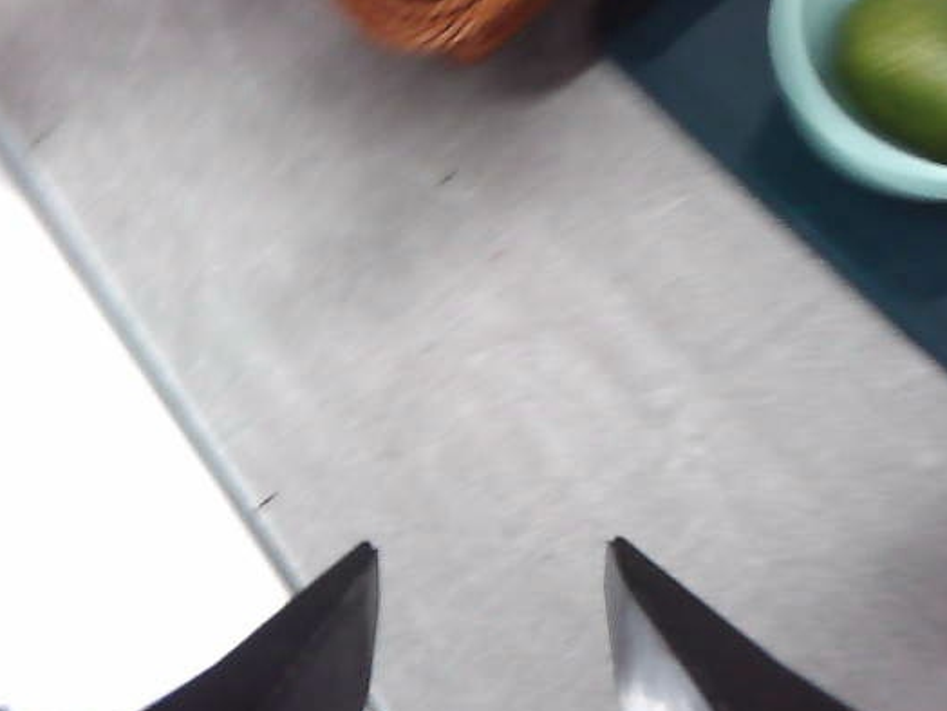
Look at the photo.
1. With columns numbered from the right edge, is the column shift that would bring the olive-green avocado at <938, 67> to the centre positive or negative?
positive
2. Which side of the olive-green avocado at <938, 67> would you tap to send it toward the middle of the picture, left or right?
right
